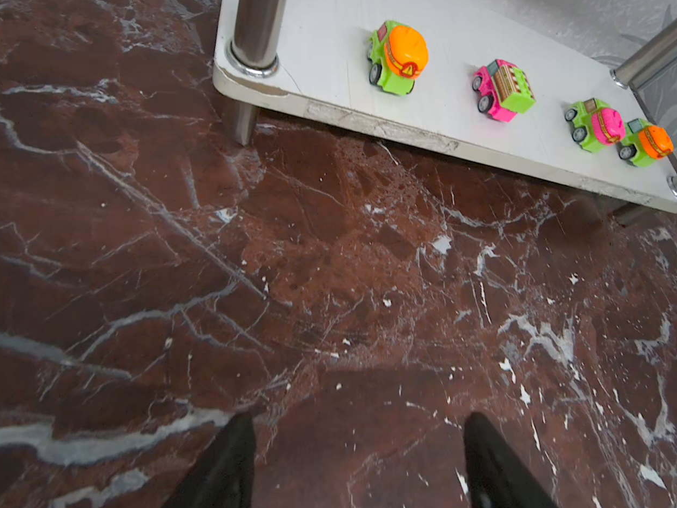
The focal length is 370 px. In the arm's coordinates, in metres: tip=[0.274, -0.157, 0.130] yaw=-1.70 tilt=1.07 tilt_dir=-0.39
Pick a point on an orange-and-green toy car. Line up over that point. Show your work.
Orange-and-green toy car: at (396, 51)
Spot straight below the gripper: (257, 453)
Offset right in the picture ≈ 0.036 m
Offset up in the picture ≈ 0.200 m
Picture right, in the arm's axes = (cos(yaw), sin(yaw)) = (cos(-1.70), sin(-1.70)) = (-0.129, -0.992)
Picture up, in the arm's axes = (-sin(yaw), cos(yaw)) = (0.992, -0.129)
Move = offset right · picture right + offset up · picture up = 0.036 · (-0.129, -0.992) + 0.200 · (0.992, -0.129) = (0.194, -0.062) m
Target = tip + move = (0.274, -0.157) + (0.194, -0.062) = (0.468, -0.219) m
Distance to move = √(0.194² + (-0.062)²) = 0.204 m
Lined up already (within 0.02 m)? 0.204 ≥ 0.02, so no
